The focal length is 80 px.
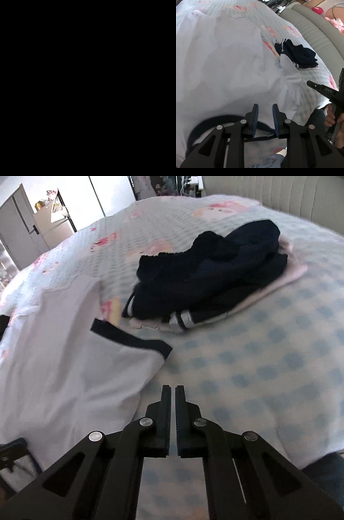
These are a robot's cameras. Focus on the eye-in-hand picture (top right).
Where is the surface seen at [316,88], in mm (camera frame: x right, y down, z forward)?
(170, 11, 198)

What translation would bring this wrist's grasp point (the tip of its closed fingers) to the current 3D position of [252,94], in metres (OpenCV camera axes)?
(-0.023, -0.016, 0.029)

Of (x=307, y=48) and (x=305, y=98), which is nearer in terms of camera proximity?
(x=305, y=98)

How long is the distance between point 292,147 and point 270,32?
1.709ft

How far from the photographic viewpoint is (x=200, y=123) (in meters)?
0.09

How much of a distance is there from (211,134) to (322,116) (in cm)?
40.9

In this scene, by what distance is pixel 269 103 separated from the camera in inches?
6.77

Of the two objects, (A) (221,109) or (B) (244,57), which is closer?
(A) (221,109)

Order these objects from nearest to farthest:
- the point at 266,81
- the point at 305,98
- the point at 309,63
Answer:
the point at 266,81, the point at 305,98, the point at 309,63

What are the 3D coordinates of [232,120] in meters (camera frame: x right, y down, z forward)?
(-0.046, 0.060, 0.117)

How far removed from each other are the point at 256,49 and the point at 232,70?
0.366 feet

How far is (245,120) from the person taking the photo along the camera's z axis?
0.08 meters

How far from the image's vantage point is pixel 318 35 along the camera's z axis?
576 mm

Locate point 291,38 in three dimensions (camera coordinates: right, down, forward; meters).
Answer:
(0.229, -0.343, 0.489)

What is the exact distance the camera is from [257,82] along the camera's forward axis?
174mm

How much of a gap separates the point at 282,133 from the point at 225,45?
0.23m

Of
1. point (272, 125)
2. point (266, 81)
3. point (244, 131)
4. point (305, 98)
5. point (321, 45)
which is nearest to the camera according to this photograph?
point (244, 131)

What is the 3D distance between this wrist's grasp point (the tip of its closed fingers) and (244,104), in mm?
39

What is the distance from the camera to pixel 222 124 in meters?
0.11

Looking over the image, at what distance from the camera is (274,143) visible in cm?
14.0

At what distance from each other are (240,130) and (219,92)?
87 millimetres

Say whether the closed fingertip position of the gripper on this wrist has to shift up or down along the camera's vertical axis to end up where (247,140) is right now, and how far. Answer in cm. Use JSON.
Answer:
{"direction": "down", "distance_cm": 6.3}

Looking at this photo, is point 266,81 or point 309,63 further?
point 309,63

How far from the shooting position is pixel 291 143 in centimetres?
4.8

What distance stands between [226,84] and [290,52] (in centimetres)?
29.5

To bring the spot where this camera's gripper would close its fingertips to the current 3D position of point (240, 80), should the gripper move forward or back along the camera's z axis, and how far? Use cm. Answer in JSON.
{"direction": "forward", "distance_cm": 3.1}

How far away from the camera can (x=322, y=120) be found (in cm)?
24.1
